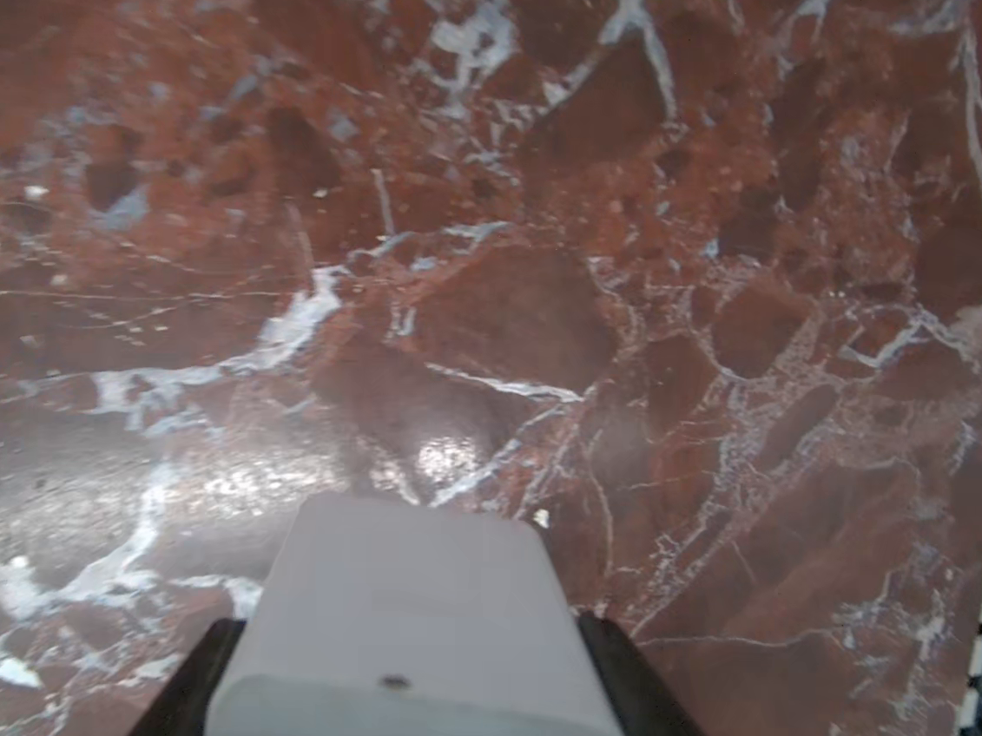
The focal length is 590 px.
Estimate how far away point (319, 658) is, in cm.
7.2
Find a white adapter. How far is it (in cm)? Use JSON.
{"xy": [406, 700], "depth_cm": 6.8}
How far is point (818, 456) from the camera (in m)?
0.231
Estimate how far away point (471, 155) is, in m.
0.188
